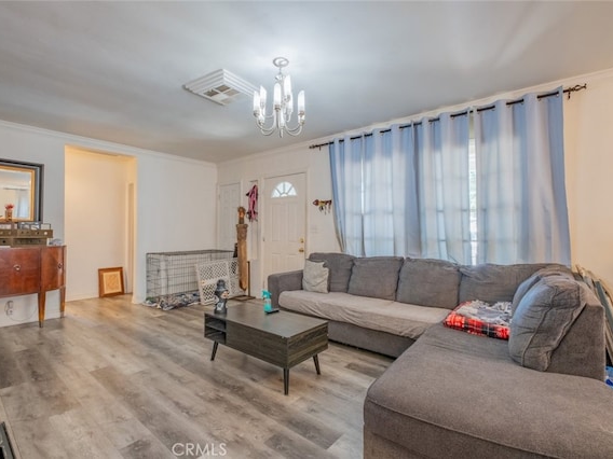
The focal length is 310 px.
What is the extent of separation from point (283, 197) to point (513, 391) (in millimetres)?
3995

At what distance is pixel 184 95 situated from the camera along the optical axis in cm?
299

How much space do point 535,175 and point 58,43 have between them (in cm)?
396

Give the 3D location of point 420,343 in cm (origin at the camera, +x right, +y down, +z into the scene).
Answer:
(75, 75, 208)

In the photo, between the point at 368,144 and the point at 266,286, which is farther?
the point at 266,286

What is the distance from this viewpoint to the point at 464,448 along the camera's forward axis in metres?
1.20

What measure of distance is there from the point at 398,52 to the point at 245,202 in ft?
12.4

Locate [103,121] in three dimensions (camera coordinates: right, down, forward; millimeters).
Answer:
(-2441, -1300, 3668)

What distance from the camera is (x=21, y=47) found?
2201 mm

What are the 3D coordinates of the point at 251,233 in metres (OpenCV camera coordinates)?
(-0.96, 0.07, 5.44)

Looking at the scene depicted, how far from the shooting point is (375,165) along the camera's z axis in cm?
385

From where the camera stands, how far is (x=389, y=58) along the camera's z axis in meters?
2.40

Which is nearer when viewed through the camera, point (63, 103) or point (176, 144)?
point (63, 103)

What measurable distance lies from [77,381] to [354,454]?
2138 millimetres

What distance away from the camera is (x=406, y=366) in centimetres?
165

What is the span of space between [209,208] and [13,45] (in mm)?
4001

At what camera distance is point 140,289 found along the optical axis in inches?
194

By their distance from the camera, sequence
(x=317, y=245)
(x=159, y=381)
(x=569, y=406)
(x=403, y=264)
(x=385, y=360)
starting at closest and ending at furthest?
(x=569, y=406), (x=159, y=381), (x=385, y=360), (x=403, y=264), (x=317, y=245)

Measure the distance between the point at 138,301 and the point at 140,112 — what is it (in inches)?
117

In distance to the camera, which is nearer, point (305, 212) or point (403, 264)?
point (403, 264)

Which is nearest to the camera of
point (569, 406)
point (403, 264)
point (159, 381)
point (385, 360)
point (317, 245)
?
point (569, 406)

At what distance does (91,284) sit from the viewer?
17.0 ft

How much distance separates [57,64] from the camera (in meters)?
2.41
